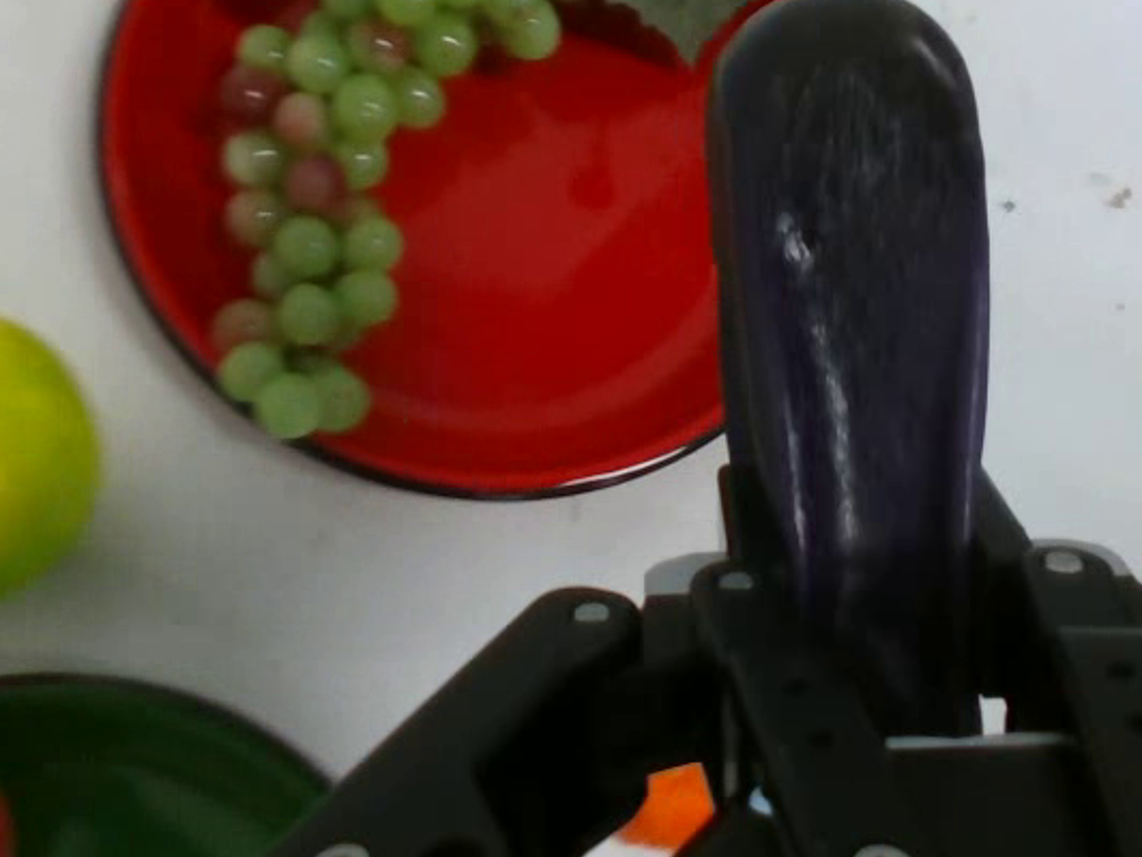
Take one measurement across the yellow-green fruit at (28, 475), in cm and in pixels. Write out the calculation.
Physical size ≈ 6.5 cm
Endpoints: (28, 329), (28, 580)
Size in the image = 580 − 329 = 251 px
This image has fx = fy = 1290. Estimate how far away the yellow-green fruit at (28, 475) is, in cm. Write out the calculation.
Depth = focal length × physical size ÷ size in the image = 1290 × 6.5 ÷ 251 = 33.4 cm
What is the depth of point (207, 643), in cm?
36.8
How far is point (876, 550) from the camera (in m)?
0.16
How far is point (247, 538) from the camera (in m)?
0.38
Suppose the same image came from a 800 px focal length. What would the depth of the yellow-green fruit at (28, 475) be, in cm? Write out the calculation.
Depth = focal length × physical size ÷ size in the image = 800 × 6.5 ÷ 251 = 20.7 cm
